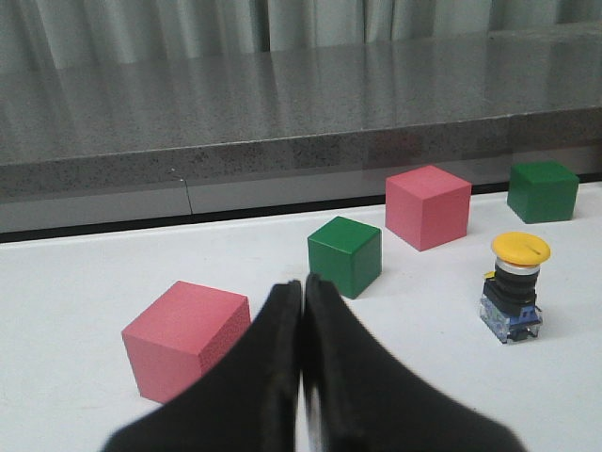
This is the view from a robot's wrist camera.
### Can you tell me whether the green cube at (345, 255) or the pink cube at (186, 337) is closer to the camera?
pink cube

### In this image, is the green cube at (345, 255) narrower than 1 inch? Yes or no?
no

